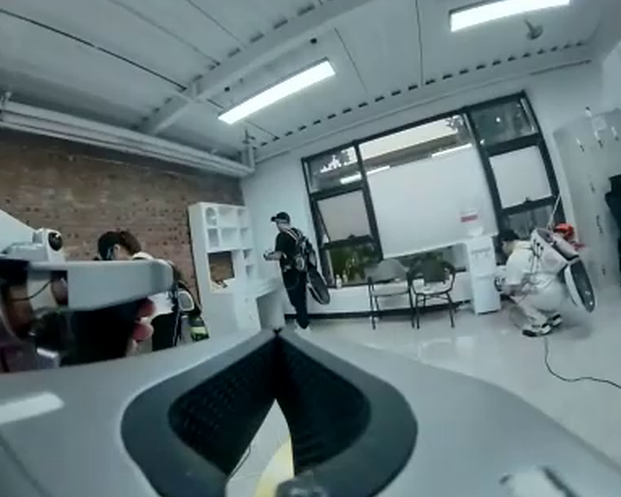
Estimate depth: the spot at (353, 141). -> Somewhere near 345.0cm.
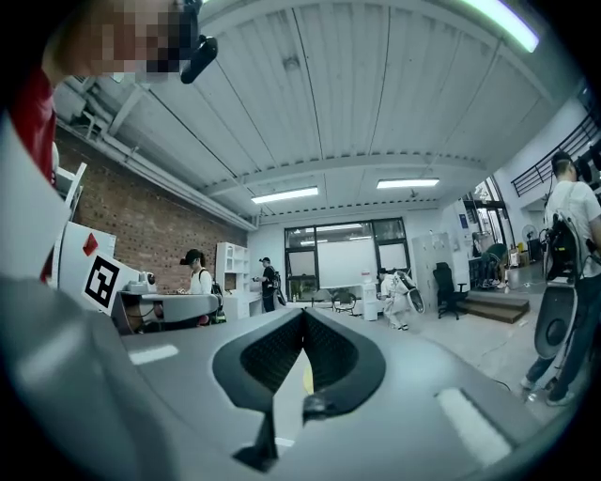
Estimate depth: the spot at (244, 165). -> Somewhere near 202.5cm.
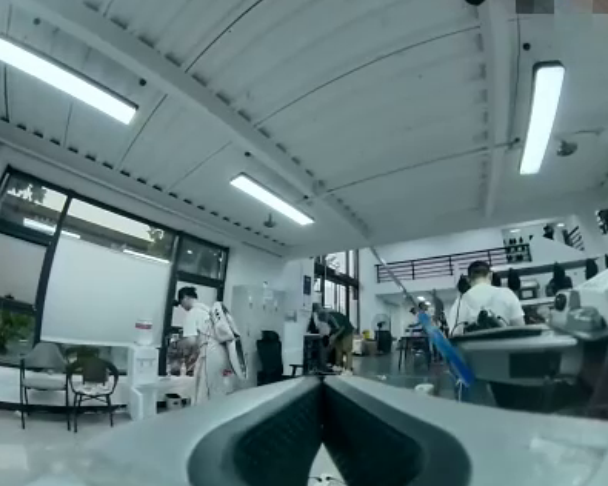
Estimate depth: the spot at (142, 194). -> Somewhere near 271.7cm.
